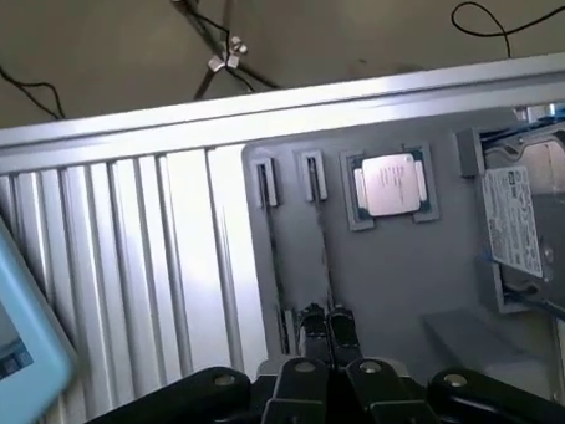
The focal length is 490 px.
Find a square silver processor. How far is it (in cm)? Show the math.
Position in the image: (391, 180)
Endpoints: (356, 190), (424, 180)
Apparent span = sqrt((424 - 356)**2 + (190 - 180)**2) = 69 px
True span ~ 4.9 cm
Distance = focal length * true span / apparent span = 490 * 4.9 / 69 = 34.8 cm
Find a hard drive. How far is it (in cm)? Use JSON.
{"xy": [563, 231], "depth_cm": 23.3}
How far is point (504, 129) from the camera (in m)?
0.314
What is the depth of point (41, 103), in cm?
127.9
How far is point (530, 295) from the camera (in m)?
0.283
